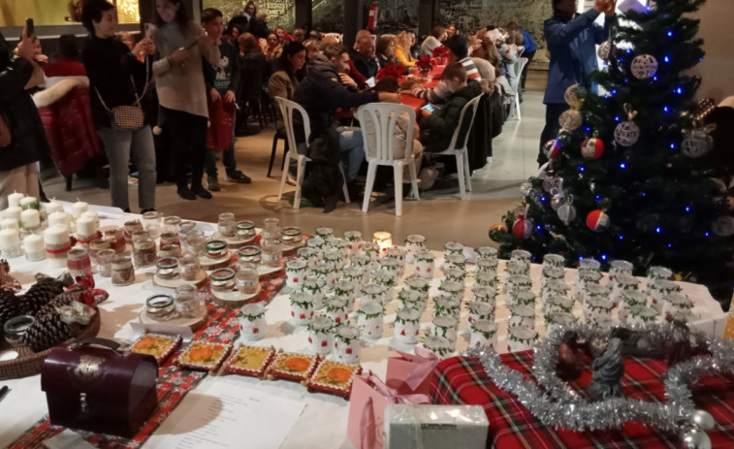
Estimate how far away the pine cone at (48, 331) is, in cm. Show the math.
Opposite edges: (60, 314), (29, 349)
Physical span ≈ 11.8 cm
Span in the image = √((60 − 29)² + (349 − 314)²) = 47 px
Focal length ≈ 600 px
Depth = focal length × physical span / span in the image = 600 × 11.8 / 47 = 150.6 cm
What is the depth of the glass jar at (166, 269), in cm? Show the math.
Opposite edges: (155, 272), (179, 272)
Physical span ≈ 7.8 cm
Span in the image = 179 − 155 = 24 px
Depth = focal length × physical span / span in the image = 600 × 7.8 / 24 = 195.0 cm
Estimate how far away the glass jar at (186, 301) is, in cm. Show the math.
Opposite edges: (187, 283), (187, 318)
Physical span ≈ 10.0 cm
Span in the image = 318 − 283 = 35 px
Depth = focal length × physical span / span in the image = 600 × 10.0 / 35 = 171.4 cm
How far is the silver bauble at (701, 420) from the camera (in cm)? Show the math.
Opposite edges: (692, 414), (714, 426)
Physical span ≈ 4.2 cm
Span in the image = √((714 − 692)² + (426 − 414)²) = 25 px
Depth = focal length × physical span / span in the image = 600 × 4.2 / 25 = 100.8 cm
